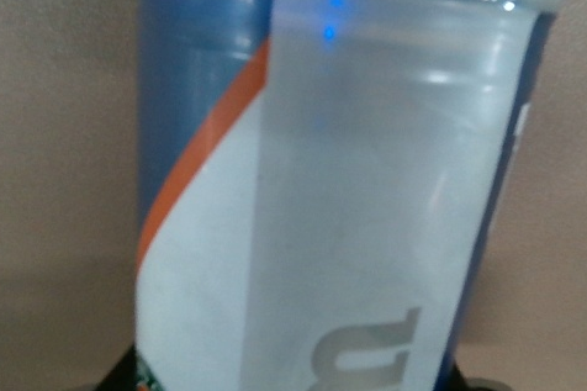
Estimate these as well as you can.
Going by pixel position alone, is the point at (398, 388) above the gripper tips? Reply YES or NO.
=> NO
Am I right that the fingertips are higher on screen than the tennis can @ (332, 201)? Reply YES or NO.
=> NO
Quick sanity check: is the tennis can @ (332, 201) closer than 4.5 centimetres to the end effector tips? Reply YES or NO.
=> NO
